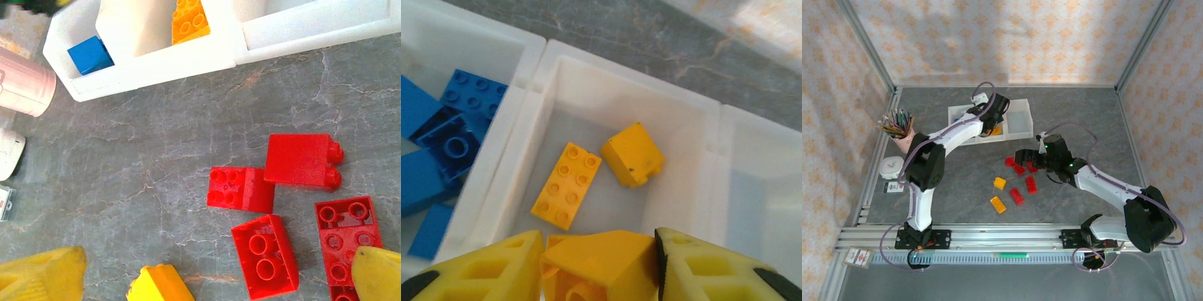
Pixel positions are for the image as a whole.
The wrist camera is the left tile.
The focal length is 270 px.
**Question:** How far across, left or right, is the yellow lego near (159, 294) from the jaws (m)? Round it. Format: JSON Use signs: + is right.
**Answer:** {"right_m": -0.05}

**Question:** Is moving up or moving down in the wrist cam view what aims the gripper at the yellow lego near (159, 294)? Format: JSON
**Answer:** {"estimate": "down"}

**Question:** Estimate the camera's range to the yellow lego near (159, 294). Measure in m. Round it. Format: JSON
**Answer:** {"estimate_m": 0.20}

